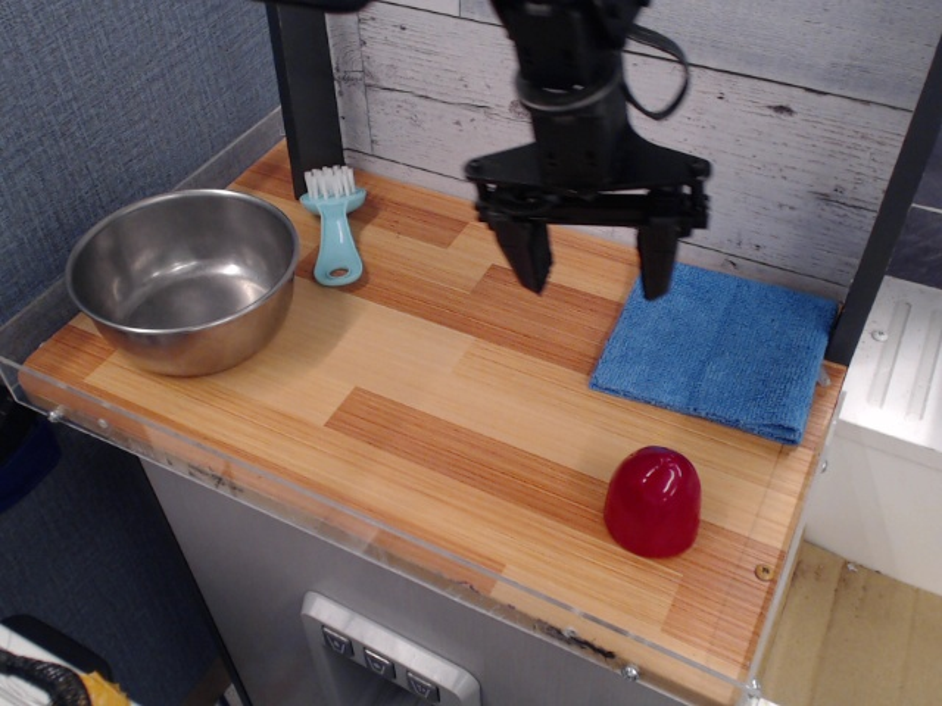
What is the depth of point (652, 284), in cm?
39.8
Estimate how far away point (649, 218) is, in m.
0.368
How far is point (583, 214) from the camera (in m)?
0.389
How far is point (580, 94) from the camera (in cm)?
33.1
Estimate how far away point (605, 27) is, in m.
0.311
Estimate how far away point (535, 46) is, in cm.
32.4
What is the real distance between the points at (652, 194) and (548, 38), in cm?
8.4
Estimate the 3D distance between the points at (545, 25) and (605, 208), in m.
0.091
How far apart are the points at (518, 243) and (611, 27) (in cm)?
11.3
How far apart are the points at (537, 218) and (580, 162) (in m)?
0.046
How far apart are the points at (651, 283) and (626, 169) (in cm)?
5.6
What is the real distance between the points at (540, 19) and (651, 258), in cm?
11.6
